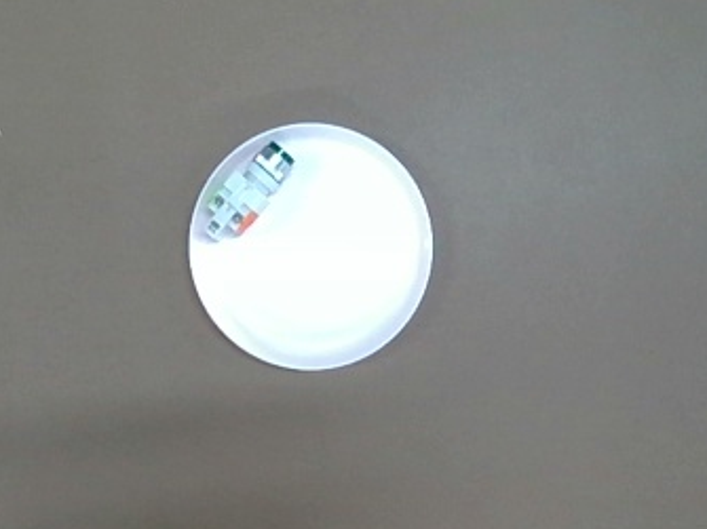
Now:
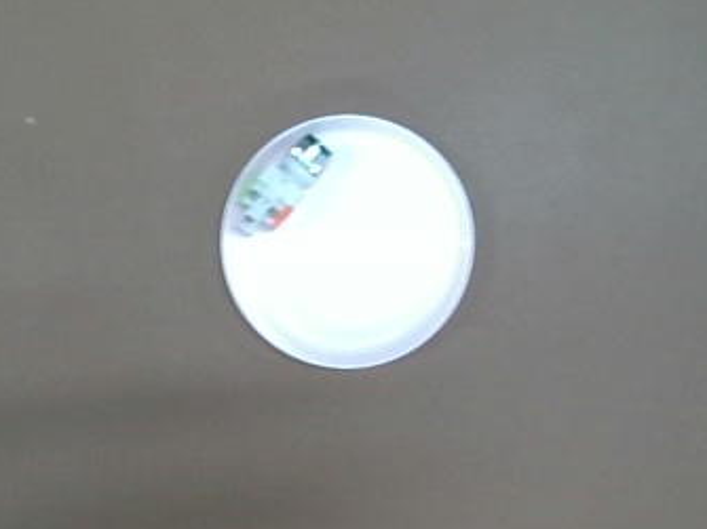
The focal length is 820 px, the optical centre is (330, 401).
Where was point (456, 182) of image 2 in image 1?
[415, 188]
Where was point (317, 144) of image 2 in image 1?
[280, 151]
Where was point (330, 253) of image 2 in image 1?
[294, 258]
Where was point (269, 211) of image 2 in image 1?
[234, 217]
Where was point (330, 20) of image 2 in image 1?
[291, 32]
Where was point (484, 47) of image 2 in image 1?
[440, 57]
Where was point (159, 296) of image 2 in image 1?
[128, 302]
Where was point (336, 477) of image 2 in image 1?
[305, 477]
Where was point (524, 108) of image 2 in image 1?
[480, 116]
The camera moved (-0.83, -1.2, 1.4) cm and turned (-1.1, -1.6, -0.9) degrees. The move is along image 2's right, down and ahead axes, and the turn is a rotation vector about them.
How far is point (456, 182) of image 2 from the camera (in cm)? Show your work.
In image 1: (415, 188)
Lens distortion: small
With the camera's turn undone = (415, 188) rotated by (1.1, 1.6, 0.9) degrees = (442, 172)
Parallax in x = 442 − 456 = -14 px
Pixels from centre = 442 − 330 = 112 px
Depth = (focal length × move right − pixels from centre × move ahead) / parallax = (820 × (-0.83) − 112 × 1.4) / (-14) = (-680.6 − 156.8) / (-14) = -837.4 / (-14) = 59.8 cm
